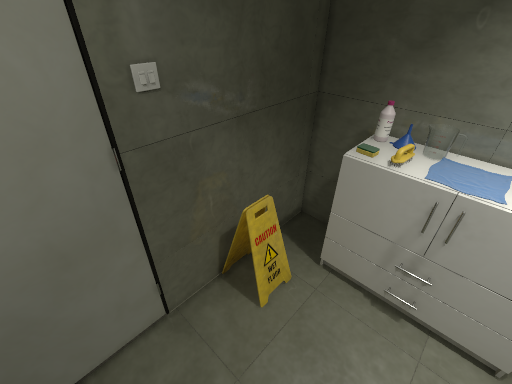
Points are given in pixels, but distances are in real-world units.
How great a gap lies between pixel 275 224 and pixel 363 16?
1211mm

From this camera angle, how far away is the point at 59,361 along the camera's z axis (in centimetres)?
109.4

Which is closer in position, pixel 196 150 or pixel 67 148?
pixel 67 148

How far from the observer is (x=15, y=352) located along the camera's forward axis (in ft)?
3.093

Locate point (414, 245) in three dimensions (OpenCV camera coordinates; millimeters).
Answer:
(764, 258, 1254)

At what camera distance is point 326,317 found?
1494mm

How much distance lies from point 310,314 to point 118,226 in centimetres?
113.8

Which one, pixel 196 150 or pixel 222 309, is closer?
pixel 196 150

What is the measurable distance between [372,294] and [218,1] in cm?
173.1

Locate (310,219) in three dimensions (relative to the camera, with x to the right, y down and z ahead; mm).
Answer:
(462, 233, 2205)

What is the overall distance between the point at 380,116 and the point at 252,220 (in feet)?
2.907

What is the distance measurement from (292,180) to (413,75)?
96.9 cm

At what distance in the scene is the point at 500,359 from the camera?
3.912 ft

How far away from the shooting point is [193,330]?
1423 mm

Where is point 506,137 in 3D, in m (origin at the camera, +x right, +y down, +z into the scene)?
(1.142, -0.248, 1.185)

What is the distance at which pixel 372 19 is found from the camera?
1355mm

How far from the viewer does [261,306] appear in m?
1.527

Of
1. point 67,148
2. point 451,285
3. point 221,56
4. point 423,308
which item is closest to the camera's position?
point 67,148

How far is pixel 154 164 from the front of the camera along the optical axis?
3.448ft

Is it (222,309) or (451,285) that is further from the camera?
(222,309)

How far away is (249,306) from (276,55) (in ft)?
4.576

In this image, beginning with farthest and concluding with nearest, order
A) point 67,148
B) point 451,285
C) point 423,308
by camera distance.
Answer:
1. point 423,308
2. point 451,285
3. point 67,148

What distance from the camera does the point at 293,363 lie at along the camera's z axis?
1.295m
